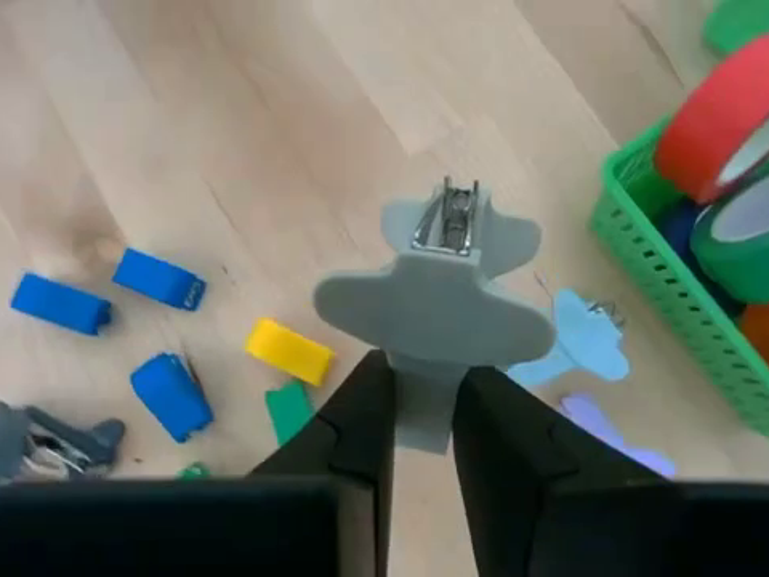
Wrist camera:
<question>If a person carried the tape rolls located at 768,183 to the pale grey staple remover located at 431,318, would they be moving it farther from the camera or closer to the camera?</question>
<answer>closer</answer>
<question>can you tell me if the pale grey staple remover located at 431,318 is down or up from the tape rolls located at 768,183 in the picture?</question>
<answer>down</answer>
<question>To place the tape rolls located at 768,183 at the horizontal centre of the image, should we move it left or right?</question>
<answer>left</answer>
